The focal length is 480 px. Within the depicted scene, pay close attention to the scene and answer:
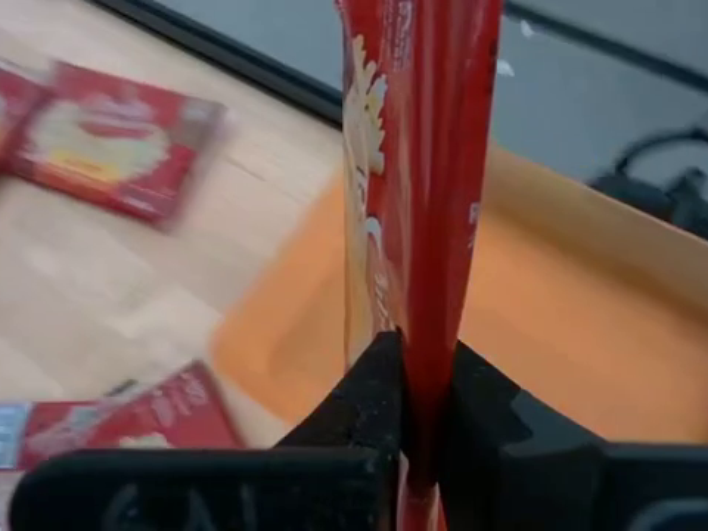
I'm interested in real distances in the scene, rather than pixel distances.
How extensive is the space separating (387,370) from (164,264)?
0.883ft

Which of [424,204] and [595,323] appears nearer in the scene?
[424,204]

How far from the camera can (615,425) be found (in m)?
0.26

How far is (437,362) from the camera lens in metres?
0.08

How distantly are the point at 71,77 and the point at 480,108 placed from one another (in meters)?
0.40

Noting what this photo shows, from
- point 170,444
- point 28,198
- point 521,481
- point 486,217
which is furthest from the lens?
point 28,198

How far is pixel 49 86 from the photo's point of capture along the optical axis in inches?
14.41

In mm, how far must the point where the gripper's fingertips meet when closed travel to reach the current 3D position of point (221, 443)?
189

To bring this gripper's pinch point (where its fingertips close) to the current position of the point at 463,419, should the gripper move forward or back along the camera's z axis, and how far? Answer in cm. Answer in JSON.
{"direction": "back", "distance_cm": 4.1}

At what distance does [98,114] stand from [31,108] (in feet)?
0.18

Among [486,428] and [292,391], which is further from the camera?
[292,391]

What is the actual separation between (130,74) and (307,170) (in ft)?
0.58

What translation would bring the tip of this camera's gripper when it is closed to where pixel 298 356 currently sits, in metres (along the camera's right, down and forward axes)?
(-0.044, 0.035, 0.179)

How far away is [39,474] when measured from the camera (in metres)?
0.04

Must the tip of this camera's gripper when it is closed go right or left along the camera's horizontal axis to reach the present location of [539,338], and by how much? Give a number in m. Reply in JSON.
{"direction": "right", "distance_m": 0.097}

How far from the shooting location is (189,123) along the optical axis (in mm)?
342

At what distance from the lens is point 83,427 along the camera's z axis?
0.27m

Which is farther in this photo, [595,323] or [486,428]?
[595,323]

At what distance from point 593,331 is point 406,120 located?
0.25m

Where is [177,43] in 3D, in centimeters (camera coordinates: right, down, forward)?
(-14.1, -17.8, 38.4)

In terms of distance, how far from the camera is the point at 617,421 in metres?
0.26

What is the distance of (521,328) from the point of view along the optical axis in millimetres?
281

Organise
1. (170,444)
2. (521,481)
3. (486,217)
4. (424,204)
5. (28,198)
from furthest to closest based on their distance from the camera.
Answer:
(28,198), (486,217), (170,444), (424,204), (521,481)

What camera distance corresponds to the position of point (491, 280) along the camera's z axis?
29.3 centimetres

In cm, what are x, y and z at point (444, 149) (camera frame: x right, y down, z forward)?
(1.3, -1.7, 6.8)

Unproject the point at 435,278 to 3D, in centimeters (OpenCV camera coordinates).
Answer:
(1.3, 0.2, 7.5)

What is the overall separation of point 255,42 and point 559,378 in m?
0.32
